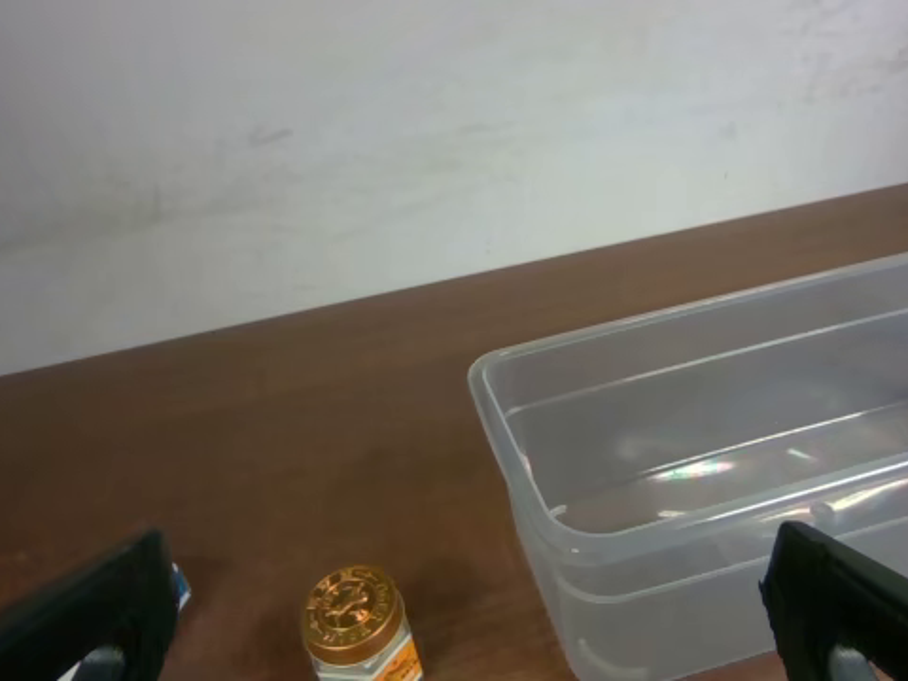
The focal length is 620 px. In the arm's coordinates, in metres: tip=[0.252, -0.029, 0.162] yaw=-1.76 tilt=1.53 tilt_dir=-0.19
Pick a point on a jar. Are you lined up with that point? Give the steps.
Jar: at (354, 621)
Where the gripper would land if lowered straight down: below the image
Error right in the image ≈ -0.062 m
Error up in the image ≈ 0.086 m
Image right, in the arm's axes = (cos(yaw), sin(yaw)) = (cos(-1.76), sin(-1.76)) = (-0.188, -0.982)
Image up, in the arm's axes = (-sin(yaw), cos(yaw)) = (0.982, -0.188)
Move = error right × image right + error up × image up = -0.062 × (-0.188, -0.982) + 0.086 × (0.982, -0.188) = (0.096, 0.045) m
Goal = tip + move = (0.252, -0.029) + (0.096, 0.045) = (0.348, 0.016) m
Length of the move = √(0.096² + 0.045²) = 0.106 m
Lined up (within 0.02 m)? 0.106 ≥ 0.02, so no
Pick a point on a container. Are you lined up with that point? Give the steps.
Container: at (804, 400)
Where the gripper would land if lowered straight down: below the image
Error right in the image ≈ 0.172 m
Error up in the image ≈ 0.224 m
Image right, in the arm's axes = (cos(yaw), sin(yaw)) = (cos(-1.76), sin(-1.76)) = (-0.188, -0.982)
Image up, in the arm's axes = (-sin(yaw), cos(yaw)) = (0.982, -0.188)
Move = error right × image right + error up × image up = 0.172 × (-0.188, -0.982) + 0.224 × (0.982, -0.188) = (0.188, -0.211) m
Goal = tip + move = (0.252, -0.029) + (0.188, -0.211) = (0.440, -0.240) m
Length of the move = √(0.188² + (-0.211)²) = 0.283 m
Lined up (within 0.02 m)? 0.283 ≥ 0.02, so no
